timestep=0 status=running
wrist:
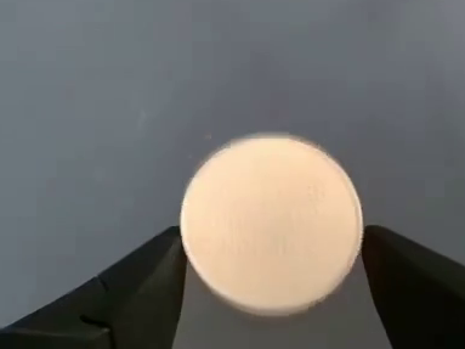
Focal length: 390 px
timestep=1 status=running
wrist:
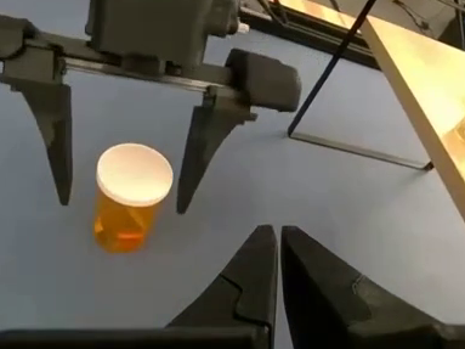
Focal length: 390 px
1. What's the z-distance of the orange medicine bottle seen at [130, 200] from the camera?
22.8 cm
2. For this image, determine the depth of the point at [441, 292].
35.5 cm
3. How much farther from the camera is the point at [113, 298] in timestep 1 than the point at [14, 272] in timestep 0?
8.8 cm
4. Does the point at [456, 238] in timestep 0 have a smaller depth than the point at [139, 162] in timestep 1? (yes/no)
yes
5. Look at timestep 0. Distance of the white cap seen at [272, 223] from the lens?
9.6 cm
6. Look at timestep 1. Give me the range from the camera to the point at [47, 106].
20.9 cm
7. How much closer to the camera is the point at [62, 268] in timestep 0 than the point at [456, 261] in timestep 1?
22.9 cm
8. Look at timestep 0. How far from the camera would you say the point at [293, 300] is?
9.0 cm
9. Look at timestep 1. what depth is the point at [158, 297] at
26.3 cm
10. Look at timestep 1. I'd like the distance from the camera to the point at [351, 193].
40.4 cm
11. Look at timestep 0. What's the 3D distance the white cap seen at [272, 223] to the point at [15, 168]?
13.9 cm
